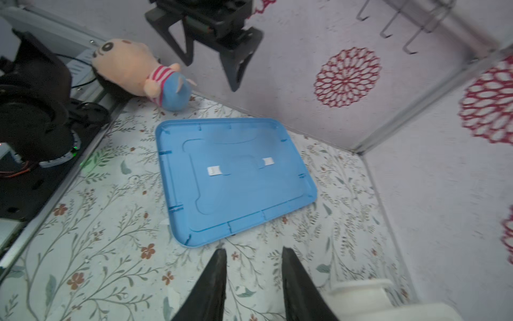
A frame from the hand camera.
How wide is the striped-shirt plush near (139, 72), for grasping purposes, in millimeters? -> The striped-shirt plush near (139, 72): about 83 millimeters.
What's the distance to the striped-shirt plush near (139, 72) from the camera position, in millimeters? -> It's roughly 330 millimeters from the lens.
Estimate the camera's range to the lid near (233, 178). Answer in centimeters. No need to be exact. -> The depth is 38 centimeters.
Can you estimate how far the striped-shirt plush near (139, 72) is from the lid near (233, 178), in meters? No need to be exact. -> Around 0.26 meters, point to point.
